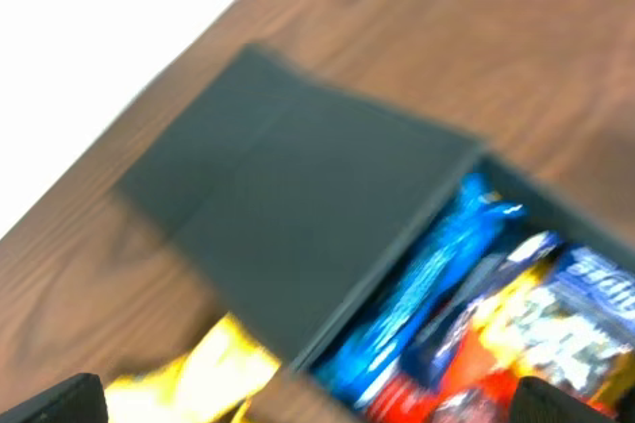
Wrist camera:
If I wanted my jaws lined up with the yellow packet at <166, 403>, how far would I slide sideways? No need to be exact.
left 10 cm

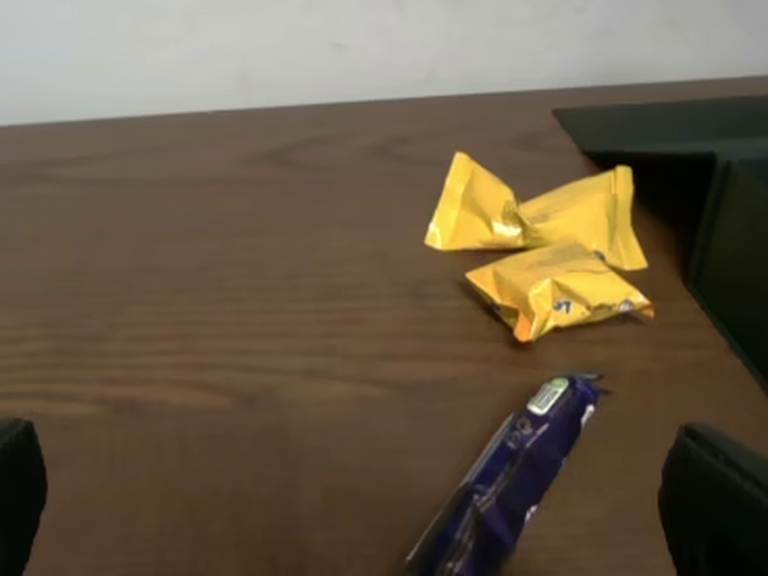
If I wanted my jaws lined up with the blue snack bar at <463, 550>, how far would I slide sideways? No need to be exact.
right 4 cm

